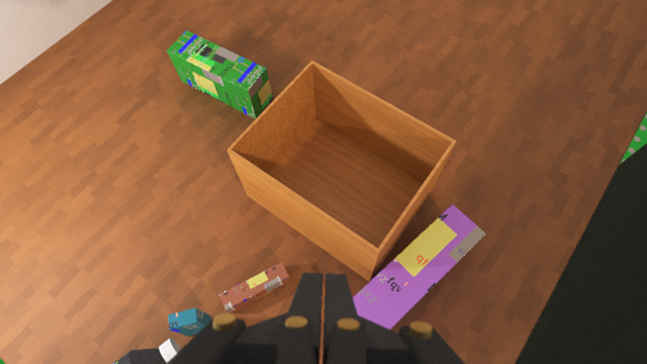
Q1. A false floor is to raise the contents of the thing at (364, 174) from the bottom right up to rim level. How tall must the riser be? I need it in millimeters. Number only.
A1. 119

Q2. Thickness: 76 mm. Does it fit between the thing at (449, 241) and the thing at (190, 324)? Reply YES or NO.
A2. YES.

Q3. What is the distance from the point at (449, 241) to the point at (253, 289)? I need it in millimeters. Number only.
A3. 233

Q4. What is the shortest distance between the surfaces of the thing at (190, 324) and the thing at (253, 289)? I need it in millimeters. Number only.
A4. 21

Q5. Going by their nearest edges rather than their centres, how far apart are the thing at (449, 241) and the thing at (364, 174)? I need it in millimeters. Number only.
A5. 6

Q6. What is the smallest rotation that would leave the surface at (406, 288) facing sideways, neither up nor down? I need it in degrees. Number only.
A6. 90

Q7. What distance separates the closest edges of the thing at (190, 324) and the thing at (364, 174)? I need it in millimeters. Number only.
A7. 145

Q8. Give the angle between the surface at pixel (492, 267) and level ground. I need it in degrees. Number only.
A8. 0

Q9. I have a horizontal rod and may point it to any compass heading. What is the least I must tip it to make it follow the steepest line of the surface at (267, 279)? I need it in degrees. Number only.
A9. 1

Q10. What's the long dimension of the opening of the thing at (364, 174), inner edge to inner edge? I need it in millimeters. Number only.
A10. 192

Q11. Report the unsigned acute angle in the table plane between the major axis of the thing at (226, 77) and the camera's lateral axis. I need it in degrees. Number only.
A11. 31

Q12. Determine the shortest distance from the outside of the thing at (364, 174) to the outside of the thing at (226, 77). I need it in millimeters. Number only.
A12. 70

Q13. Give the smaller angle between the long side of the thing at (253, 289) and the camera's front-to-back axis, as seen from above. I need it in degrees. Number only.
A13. 64

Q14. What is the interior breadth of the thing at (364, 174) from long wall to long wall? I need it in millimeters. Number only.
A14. 149

